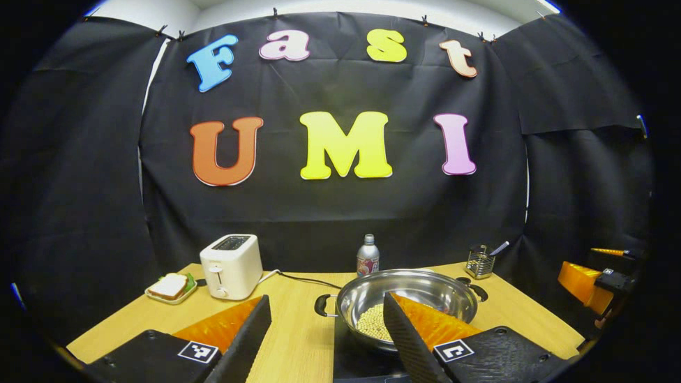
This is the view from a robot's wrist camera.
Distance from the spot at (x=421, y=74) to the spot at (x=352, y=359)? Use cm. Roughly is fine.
approximately 110cm
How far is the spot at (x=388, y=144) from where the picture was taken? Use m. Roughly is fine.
approximately 0.81m
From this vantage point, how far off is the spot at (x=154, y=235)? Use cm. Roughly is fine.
approximately 66cm
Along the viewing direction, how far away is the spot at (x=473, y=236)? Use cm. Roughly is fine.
approximately 80cm
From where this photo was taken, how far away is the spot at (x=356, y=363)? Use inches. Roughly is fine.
approximately 10in
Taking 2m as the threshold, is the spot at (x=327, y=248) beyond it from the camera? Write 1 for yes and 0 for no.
0
